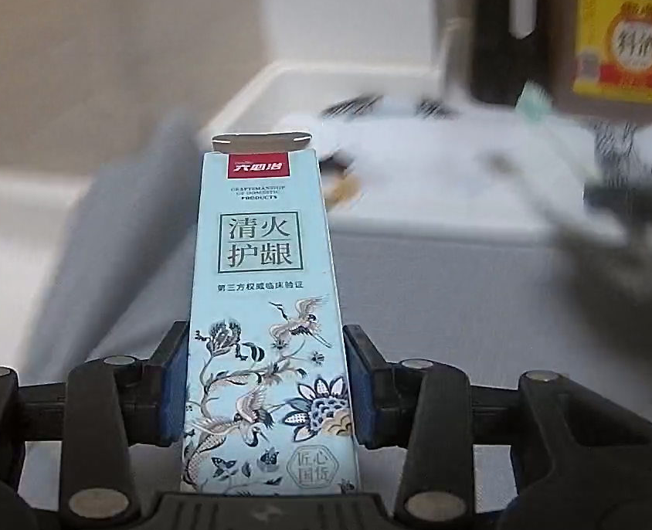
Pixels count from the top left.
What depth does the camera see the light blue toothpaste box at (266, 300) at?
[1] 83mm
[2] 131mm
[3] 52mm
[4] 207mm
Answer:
[2] 131mm
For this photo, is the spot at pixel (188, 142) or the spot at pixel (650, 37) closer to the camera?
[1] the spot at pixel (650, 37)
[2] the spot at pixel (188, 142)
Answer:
[2] the spot at pixel (188, 142)
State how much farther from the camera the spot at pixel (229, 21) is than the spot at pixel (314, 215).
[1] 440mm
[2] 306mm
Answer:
[2] 306mm
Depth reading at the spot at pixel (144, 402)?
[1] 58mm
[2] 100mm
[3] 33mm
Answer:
[2] 100mm
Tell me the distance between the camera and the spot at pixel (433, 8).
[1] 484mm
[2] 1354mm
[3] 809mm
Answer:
[1] 484mm
